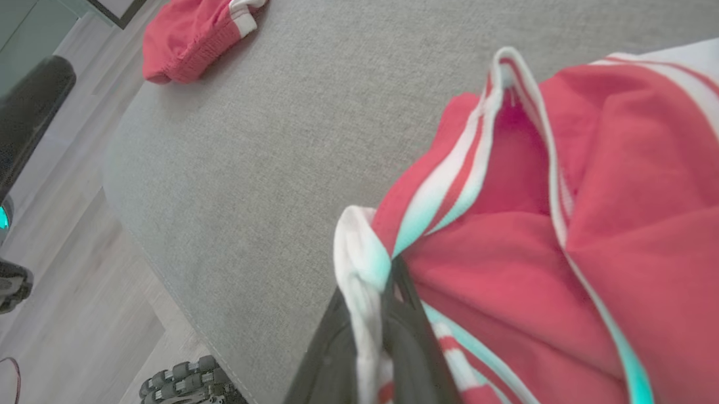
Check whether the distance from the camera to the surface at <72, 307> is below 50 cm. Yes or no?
No

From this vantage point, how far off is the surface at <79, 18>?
Approx. 205.3 cm

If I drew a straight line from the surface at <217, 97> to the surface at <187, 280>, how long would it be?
Approx. 15.9 cm

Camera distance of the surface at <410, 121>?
Approx. 17.8 cm

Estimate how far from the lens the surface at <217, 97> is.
Approx. 29.6 cm

